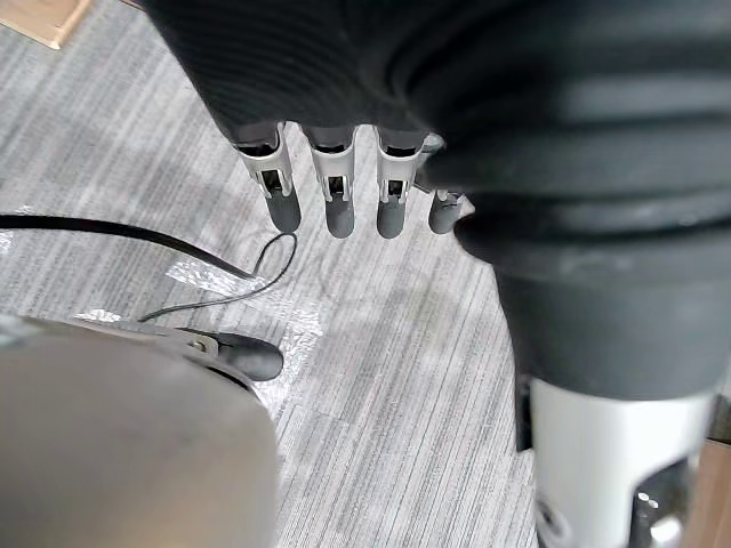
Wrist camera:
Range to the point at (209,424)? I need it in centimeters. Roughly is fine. 17 cm.
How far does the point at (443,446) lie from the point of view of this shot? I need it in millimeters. 630 mm.
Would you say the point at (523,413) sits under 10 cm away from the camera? Yes.
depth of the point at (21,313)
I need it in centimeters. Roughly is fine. 47 cm.
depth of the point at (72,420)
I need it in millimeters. 112 mm.
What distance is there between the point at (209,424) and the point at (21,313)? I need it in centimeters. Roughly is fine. 51 cm.
